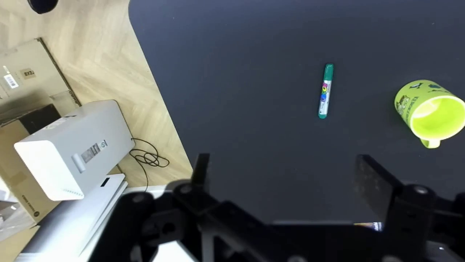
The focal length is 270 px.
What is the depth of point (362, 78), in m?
0.547
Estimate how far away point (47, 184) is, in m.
1.345
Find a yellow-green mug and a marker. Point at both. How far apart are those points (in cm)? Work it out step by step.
Yellow-green mug: pixel (430, 109), depth ~ 53.5 cm
Marker: pixel (330, 66), depth ~ 53.7 cm
Gap across the image ~ 21.8 cm
Depth gap = 53.7 - 53.5 = 0.2 cm
Straight-line distance = sqrt(gap across the image**2 + depth gap**2) = sqrt(21.8**2 + 0.2**2) = 21.8 cm
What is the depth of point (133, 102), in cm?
161.3
